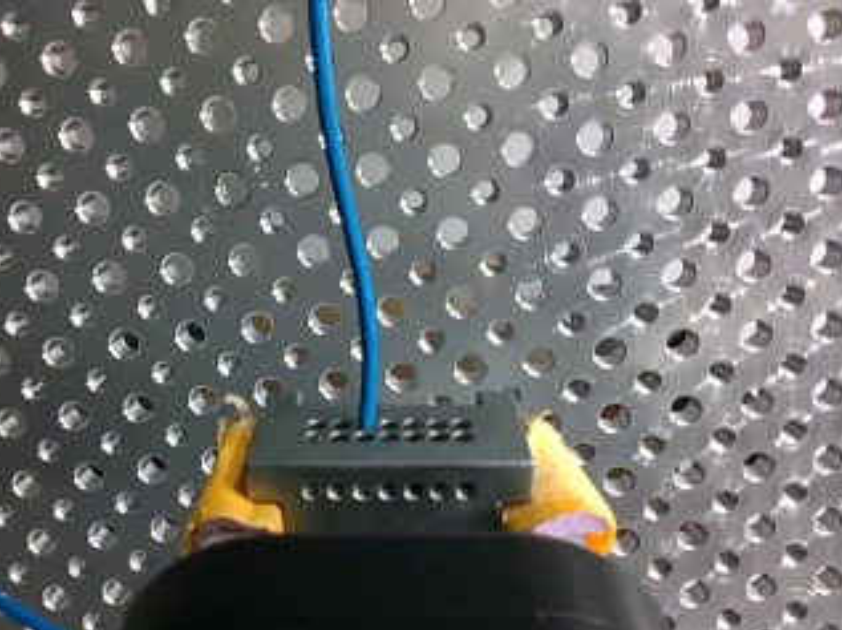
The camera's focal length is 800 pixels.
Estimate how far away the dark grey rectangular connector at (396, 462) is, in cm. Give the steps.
Real span ≈ 4.1 cm
Opposite edges: (248, 462), (529, 462)
Span in pixels = 529 − 248 = 281 px
Distance = focal length × real span / span in pixels = 800 × 4.1 / 281 = 11.7 cm
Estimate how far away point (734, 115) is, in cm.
21.4
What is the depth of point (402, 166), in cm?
22.0
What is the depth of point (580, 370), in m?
0.23
